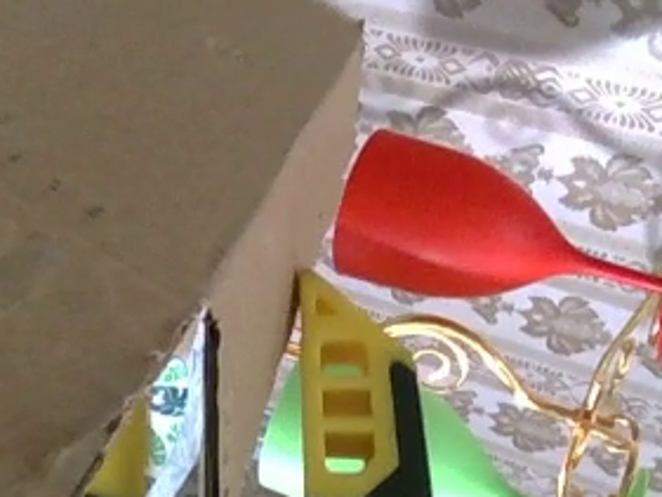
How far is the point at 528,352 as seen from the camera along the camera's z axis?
0.802 m

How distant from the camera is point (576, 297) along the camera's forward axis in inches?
29.27

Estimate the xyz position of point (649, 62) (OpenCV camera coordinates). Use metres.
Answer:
(0.194, -0.115, 0.602)

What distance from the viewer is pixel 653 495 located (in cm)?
86.8

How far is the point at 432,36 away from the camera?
643 millimetres

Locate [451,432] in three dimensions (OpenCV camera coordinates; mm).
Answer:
(57, 90, 460)

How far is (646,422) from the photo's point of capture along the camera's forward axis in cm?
81.0

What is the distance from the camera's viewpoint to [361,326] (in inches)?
8.09

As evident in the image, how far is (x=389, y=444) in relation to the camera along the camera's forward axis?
19.0 cm

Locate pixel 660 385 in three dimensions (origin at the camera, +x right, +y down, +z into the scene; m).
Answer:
(0.260, 0.110, 0.777)

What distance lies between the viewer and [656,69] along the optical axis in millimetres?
603

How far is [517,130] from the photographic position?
66.8 centimetres
